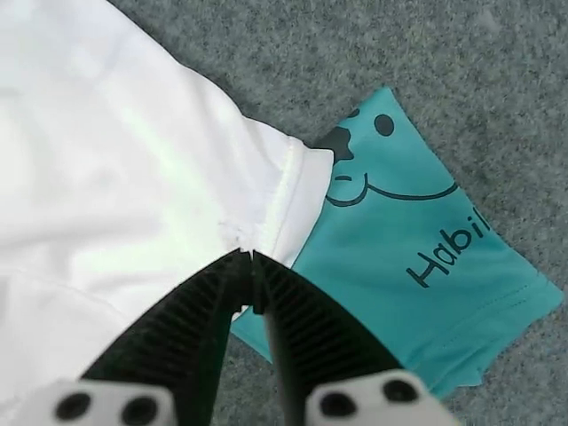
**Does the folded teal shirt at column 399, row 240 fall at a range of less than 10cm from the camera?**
no

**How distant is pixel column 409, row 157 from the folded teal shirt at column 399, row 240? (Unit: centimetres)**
4

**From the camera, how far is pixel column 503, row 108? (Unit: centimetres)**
24

